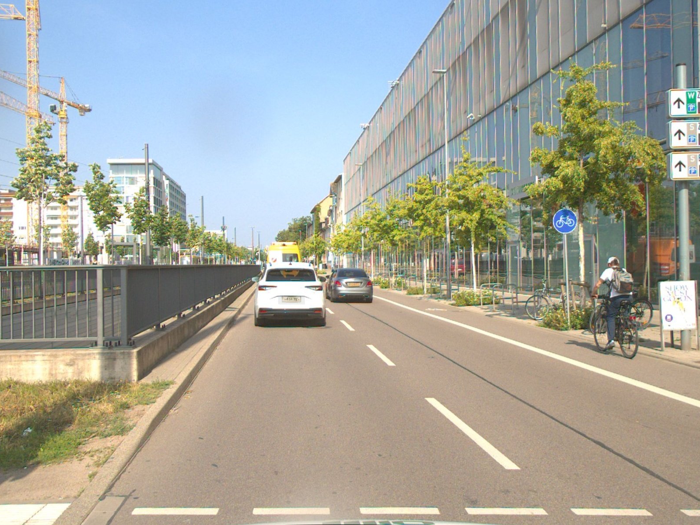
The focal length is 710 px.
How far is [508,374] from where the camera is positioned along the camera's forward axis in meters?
11.0

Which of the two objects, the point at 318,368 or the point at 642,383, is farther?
the point at 318,368

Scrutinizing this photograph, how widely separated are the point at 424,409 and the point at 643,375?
4.76 meters

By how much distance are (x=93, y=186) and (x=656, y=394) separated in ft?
108

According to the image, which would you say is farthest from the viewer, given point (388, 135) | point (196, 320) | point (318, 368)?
point (388, 135)

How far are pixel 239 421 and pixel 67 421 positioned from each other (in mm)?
1699

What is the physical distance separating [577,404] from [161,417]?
16.0 ft

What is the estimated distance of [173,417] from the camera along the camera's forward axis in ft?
25.0

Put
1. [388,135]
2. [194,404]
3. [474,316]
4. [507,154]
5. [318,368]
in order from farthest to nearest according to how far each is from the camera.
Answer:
[388,135]
[507,154]
[474,316]
[318,368]
[194,404]

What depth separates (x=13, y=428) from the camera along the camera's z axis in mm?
6529

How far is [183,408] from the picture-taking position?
8.16 meters

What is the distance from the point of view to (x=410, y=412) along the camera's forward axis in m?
8.03

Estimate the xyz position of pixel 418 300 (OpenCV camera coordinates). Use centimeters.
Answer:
(339, 178, 3504)

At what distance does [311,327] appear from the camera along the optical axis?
19.0m

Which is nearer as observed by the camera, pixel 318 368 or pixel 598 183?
pixel 318 368

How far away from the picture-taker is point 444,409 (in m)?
8.22

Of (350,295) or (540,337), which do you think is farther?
(350,295)

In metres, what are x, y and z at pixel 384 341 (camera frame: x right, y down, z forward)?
(0.76, 1.68, 15.84)

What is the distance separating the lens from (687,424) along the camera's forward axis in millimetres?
7626

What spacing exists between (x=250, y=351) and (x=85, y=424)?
23.9 ft

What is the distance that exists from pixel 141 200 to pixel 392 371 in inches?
1523

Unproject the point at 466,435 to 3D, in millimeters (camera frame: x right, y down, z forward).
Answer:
(1142, 1619, 6983)

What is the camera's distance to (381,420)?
297 inches
